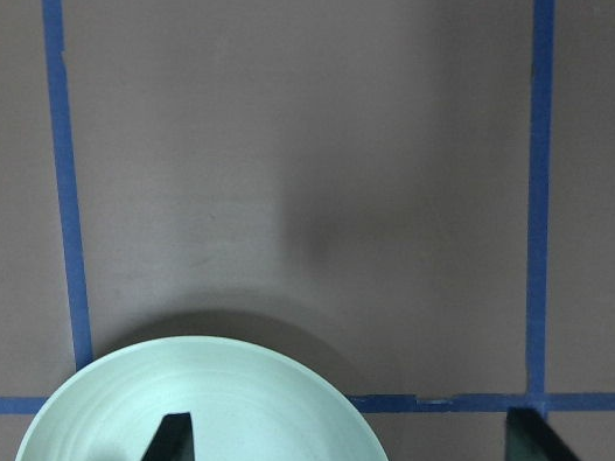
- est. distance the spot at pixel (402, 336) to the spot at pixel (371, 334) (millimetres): 16
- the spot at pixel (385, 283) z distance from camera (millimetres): 281
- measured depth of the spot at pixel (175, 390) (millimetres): 287
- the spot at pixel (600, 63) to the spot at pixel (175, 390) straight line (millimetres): 271
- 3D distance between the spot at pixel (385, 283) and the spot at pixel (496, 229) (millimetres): 62
